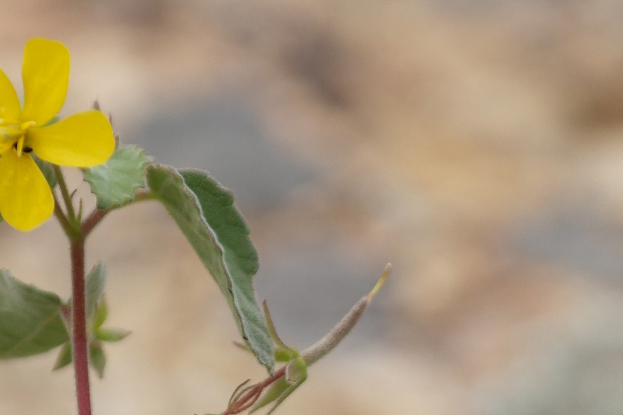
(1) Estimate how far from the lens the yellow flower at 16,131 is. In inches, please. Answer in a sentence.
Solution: From where the picture was taken, the yellow flower at 16,131 is about 9 inches away.
